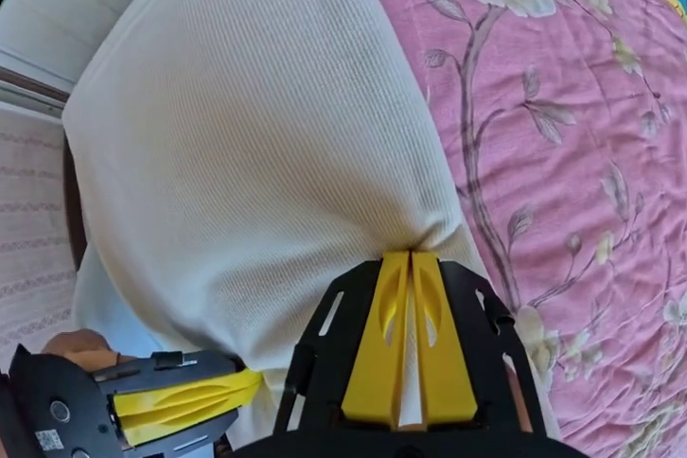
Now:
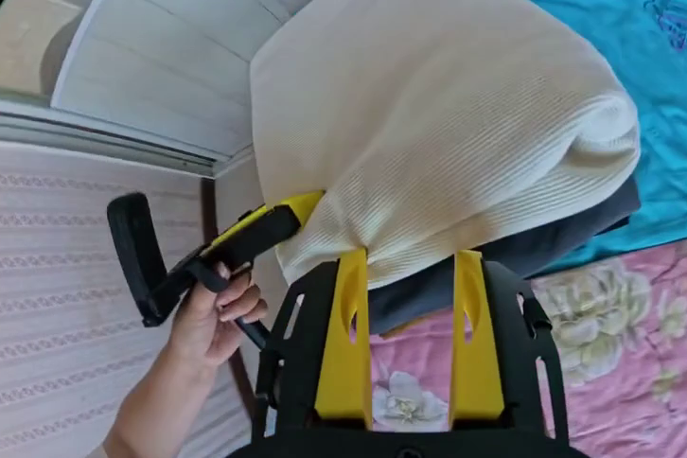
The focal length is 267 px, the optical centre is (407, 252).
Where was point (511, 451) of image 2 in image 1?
on the gripper
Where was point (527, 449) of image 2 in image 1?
on the gripper
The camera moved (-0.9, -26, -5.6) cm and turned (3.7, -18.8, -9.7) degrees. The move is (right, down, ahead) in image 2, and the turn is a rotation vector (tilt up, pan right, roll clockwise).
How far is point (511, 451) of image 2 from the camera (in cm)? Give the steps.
In image 1: it moves with the camera, so can't triangulate
Estimated depth ≈ 4.4 cm
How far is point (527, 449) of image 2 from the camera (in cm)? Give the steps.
In image 1: it moves with the camera, so can't triangulate
Estimated depth ≈ 4.4 cm
